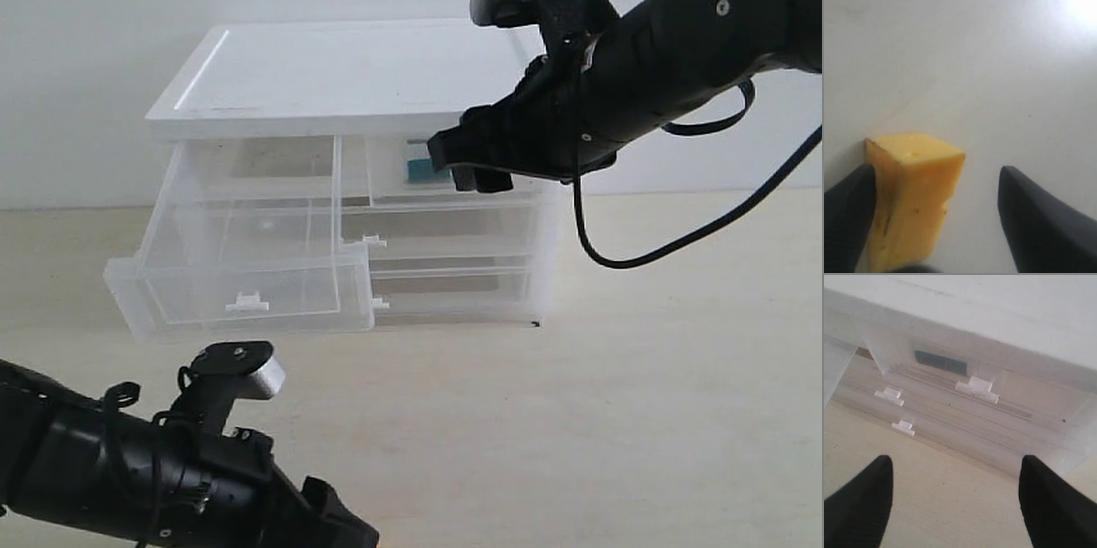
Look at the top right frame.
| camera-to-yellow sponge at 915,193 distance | 12.1 centimetres |
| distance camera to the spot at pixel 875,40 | 16.1 centimetres |
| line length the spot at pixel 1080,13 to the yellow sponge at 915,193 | 24.6 centimetres |
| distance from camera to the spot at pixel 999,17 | 21.6 centimetres |
